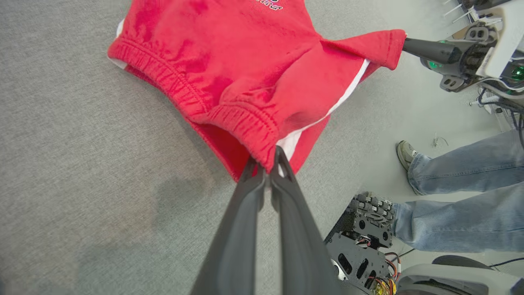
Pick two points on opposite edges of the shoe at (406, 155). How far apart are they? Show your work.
Real size ≈ 10.8 cm
Edges: (397, 145), (412, 162)
Size in pixels = √((412 - 397)² + (162 - 145)²) = 23 px
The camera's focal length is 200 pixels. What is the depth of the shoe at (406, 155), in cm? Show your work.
Depth = focal length · real size / size in pixels = 200 · 10.8 / 23 = 93.9 cm
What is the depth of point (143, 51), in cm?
16.3
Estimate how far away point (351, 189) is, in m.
0.309
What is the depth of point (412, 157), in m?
0.964
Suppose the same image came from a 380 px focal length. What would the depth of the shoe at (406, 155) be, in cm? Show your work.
Depth = focal length · real size / size in pixels = 380 · 10.8 / 23 = 178.4 cm
